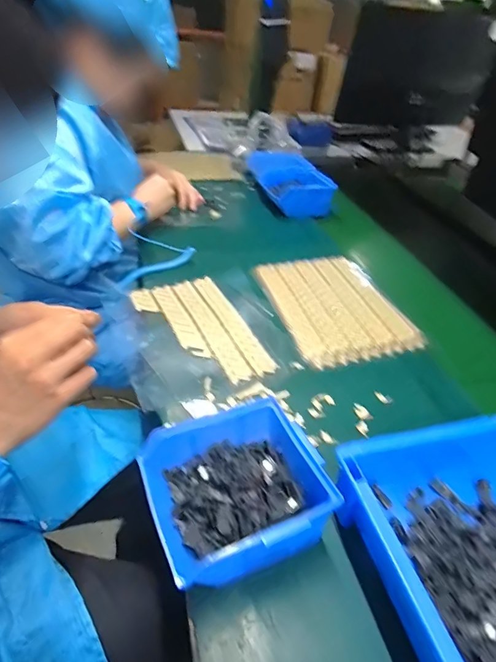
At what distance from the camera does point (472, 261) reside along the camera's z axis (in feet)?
3.744

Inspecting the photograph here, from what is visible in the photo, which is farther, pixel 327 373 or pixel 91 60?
pixel 91 60

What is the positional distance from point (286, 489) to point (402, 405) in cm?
20.4

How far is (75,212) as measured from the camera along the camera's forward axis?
2.110 ft

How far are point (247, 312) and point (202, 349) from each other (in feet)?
0.339

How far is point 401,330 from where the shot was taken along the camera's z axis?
0.607 m

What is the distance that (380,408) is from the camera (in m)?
0.502

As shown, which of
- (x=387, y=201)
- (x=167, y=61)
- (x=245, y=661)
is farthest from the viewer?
(x=387, y=201)

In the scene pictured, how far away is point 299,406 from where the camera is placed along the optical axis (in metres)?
0.495

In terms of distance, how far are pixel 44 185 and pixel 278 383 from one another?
0.440m

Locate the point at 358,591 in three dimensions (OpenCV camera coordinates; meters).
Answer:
(0.090, 0.212, 0.353)

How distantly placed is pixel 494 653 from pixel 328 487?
0.469 feet

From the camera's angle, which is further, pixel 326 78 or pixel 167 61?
pixel 326 78

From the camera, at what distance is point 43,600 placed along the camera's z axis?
0.472 metres

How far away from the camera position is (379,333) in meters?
0.608

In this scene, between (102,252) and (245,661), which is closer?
(245,661)

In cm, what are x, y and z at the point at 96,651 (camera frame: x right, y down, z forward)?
(-16.6, 35.2, 47.6)

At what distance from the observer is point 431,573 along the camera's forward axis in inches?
13.01

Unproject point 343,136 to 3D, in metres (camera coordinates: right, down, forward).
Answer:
(0.323, -0.659, 1.465)

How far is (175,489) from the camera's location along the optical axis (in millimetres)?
386

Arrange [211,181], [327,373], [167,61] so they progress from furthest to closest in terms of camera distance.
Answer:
[211,181] > [167,61] > [327,373]

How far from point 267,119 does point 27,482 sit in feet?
3.153

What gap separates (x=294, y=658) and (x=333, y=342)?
0.365 m
